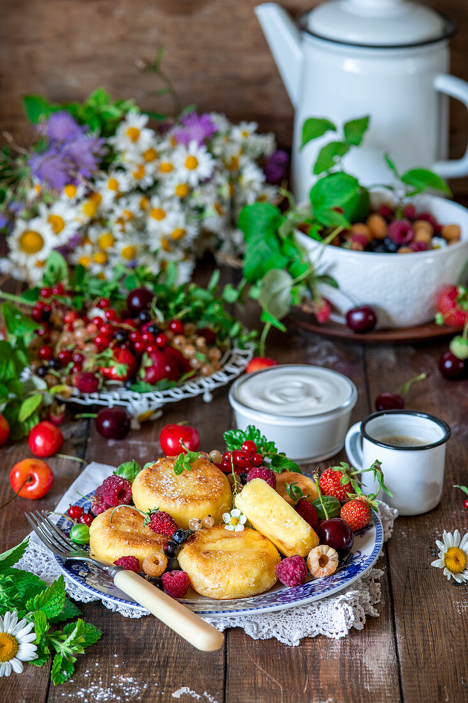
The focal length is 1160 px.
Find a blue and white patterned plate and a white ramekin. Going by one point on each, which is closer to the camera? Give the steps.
Blue and white patterned plate: at (240, 605), depth ≈ 65.1 cm
White ramekin: at (302, 427), depth ≈ 80.4 cm
Compare the depths: 65.1 < 80.4
Answer: blue and white patterned plate
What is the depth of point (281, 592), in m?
0.664
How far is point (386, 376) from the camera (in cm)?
96.0
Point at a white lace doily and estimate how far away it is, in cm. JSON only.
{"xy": [258, 625], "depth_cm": 67.3}
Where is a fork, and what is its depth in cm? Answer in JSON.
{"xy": [131, 586], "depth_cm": 64.9}
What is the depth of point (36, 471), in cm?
79.7
